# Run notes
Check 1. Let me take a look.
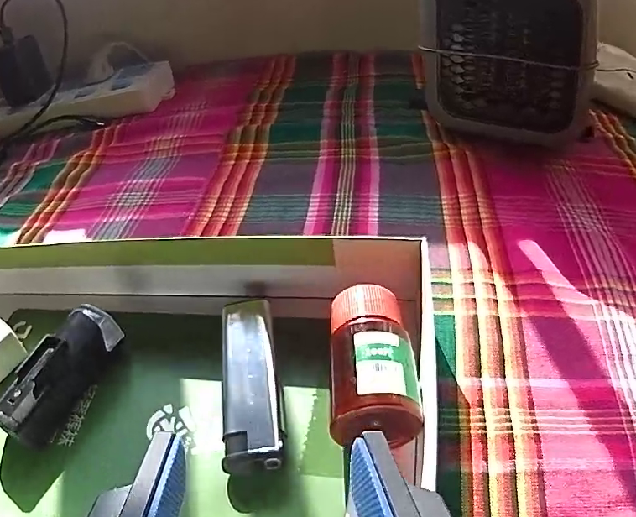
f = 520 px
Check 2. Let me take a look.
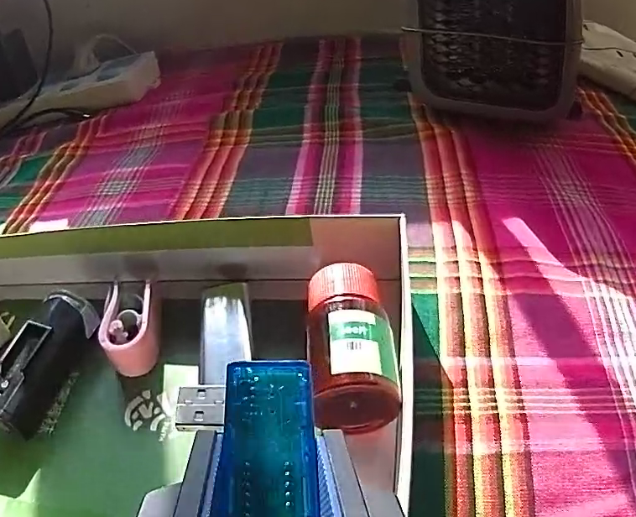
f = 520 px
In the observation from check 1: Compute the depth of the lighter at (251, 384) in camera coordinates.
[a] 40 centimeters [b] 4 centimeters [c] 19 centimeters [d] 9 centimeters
[c]

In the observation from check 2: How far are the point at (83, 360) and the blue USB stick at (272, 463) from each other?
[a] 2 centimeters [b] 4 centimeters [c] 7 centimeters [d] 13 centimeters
[d]

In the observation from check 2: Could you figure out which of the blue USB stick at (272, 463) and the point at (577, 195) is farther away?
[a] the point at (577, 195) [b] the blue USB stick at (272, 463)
[a]

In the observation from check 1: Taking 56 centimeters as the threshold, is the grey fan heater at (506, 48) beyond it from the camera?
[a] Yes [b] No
[b]

